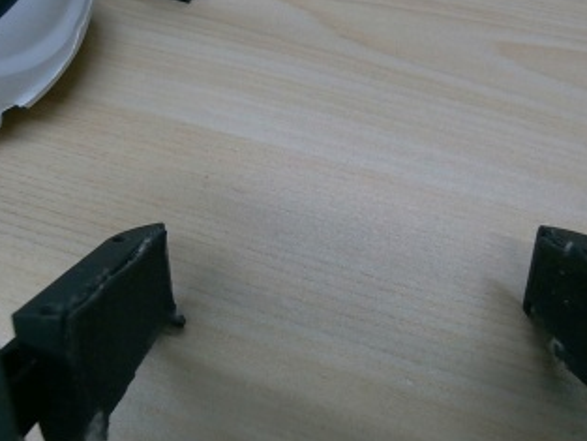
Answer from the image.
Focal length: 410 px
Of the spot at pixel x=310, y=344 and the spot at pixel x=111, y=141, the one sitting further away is the spot at pixel x=111, y=141.
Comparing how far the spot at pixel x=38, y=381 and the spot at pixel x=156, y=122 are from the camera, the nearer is the spot at pixel x=38, y=381.
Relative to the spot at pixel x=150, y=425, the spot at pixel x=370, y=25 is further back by 6.0 cm.
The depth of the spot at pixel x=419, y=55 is 14.8 cm.
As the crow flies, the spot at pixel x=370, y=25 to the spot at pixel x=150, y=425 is 15.1 cm.
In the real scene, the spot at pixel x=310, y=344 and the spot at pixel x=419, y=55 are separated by 11.1 cm, point to point.
